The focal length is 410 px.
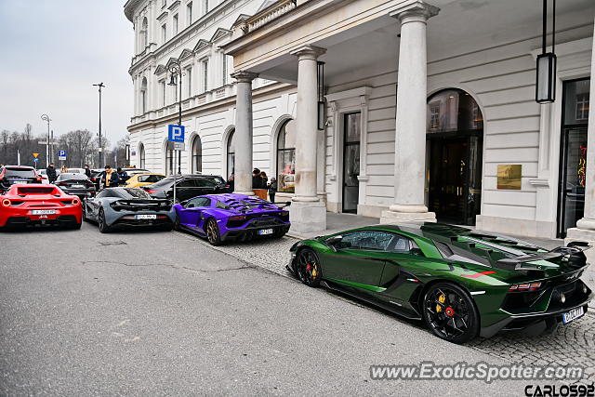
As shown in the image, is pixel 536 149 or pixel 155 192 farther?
pixel 155 192

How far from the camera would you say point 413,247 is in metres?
4.95

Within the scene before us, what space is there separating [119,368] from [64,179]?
17314 mm

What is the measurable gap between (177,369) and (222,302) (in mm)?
1992

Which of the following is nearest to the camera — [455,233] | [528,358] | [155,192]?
[528,358]

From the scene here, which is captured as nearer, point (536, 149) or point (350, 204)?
point (536, 149)

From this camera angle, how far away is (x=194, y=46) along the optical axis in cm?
2797

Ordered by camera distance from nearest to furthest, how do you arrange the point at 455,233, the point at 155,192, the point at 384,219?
1. the point at 455,233
2. the point at 384,219
3. the point at 155,192

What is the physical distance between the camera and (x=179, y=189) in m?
15.8

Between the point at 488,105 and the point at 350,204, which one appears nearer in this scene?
the point at 488,105

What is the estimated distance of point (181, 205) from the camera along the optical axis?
39.7 feet

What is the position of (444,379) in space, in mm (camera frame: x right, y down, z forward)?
(1267, 1559, 3564)

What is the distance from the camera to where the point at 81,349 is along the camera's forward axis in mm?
3906

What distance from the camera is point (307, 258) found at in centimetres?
671

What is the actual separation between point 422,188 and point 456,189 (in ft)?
15.4

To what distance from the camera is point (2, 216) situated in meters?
10.5

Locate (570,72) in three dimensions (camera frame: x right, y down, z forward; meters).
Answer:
(6.41, -2.97, 9.74)

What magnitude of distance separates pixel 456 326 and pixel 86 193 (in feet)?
58.5

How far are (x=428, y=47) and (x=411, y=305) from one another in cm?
995

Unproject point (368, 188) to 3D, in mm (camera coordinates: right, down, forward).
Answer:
(2643, -380, 15406)

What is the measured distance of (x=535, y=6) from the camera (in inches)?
371

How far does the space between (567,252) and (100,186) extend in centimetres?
2400

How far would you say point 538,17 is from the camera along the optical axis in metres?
10.0
